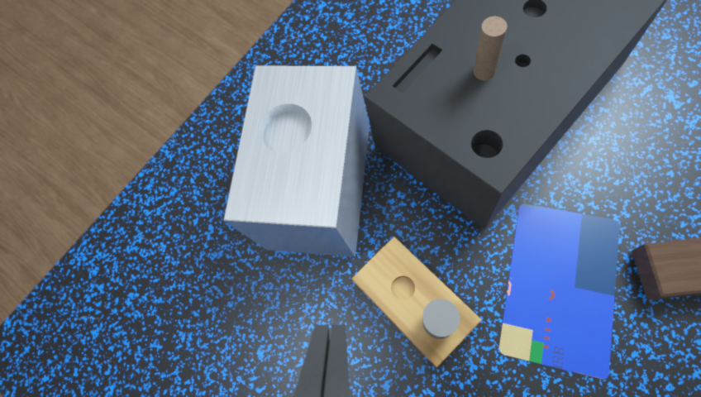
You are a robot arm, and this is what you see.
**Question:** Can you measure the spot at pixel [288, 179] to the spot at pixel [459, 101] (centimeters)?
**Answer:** 9.3

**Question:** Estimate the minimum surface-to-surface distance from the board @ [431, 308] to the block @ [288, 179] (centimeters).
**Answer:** 1.1

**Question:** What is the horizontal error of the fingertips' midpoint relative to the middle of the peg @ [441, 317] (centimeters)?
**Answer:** 3.9

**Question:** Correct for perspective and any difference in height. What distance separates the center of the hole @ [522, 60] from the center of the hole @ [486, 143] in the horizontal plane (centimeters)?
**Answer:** 5.0

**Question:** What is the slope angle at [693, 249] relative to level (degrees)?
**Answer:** 0

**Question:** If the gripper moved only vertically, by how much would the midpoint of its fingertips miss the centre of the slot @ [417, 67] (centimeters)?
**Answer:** 14.0

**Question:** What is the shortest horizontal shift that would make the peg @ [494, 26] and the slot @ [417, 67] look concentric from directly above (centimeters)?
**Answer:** 3.4

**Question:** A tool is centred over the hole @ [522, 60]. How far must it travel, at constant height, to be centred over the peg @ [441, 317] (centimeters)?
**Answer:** 13.3

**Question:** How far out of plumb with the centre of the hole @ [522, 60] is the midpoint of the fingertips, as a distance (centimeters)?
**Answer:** 16.0

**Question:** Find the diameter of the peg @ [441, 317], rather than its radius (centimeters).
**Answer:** 1.7

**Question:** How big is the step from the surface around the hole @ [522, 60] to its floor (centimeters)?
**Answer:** 0.6

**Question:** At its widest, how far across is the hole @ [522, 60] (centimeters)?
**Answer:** 0.8

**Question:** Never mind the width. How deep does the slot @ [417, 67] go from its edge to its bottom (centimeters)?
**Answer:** 0.5

